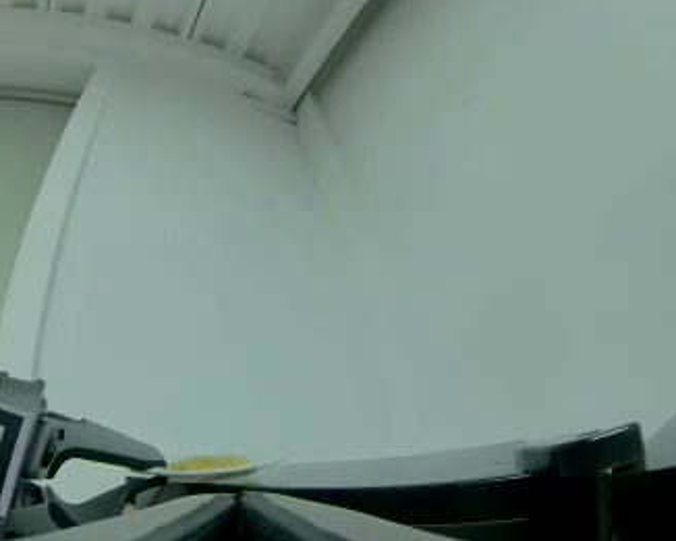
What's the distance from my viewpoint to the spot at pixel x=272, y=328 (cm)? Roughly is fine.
roughly 90 cm
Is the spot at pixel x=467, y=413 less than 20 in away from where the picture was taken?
no
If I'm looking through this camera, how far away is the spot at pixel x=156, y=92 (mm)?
roughly 1158 mm
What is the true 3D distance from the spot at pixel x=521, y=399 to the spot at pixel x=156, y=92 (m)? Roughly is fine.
roughly 1.65 m
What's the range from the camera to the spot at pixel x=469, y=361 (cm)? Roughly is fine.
roughly 82 cm
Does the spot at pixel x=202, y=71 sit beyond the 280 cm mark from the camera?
no
